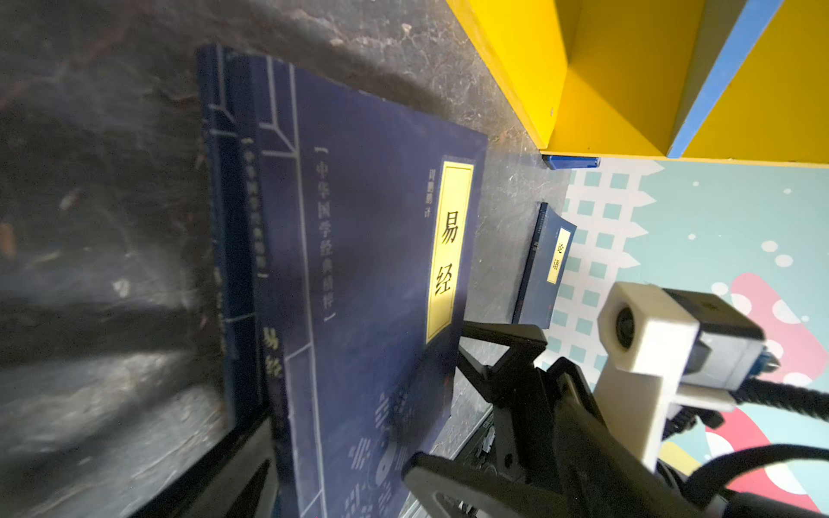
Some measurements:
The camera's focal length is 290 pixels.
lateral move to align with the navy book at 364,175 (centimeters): 1.7 left
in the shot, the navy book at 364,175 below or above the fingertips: above
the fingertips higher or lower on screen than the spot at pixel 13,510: higher
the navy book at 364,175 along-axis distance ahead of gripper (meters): 0.030
